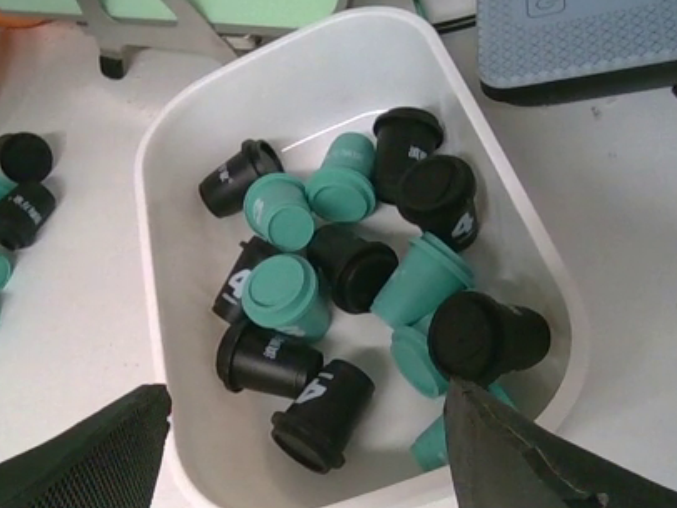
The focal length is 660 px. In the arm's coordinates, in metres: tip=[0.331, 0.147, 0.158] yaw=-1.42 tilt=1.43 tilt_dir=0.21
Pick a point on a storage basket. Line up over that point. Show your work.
Storage basket: at (182, 237)
Where the gripper would land: (385, 498)
Gap right in the image ≈ -0.107 m
Gap up in the image ≈ 0.156 m
Image right, in the arm's axes = (cos(yaw), sin(yaw)) = (cos(-1.42), sin(-1.42)) = (0.150, -0.989)
Image up, in the arm's axes = (-sin(yaw), cos(yaw)) = (0.989, 0.150)
Move = gap right * image right + gap up * image up = -0.107 * (0.150, -0.989) + 0.156 * (0.989, 0.150) = (0.138, 0.129) m
New position = tip + move = (0.331, 0.147) + (0.138, 0.129) = (0.469, 0.276) m
Length of the move = sqrt(0.138^2 + 0.129^2) = 0.189 m
Lined up before moving (within 0.02 m)? 0.189 >= 0.02, so no
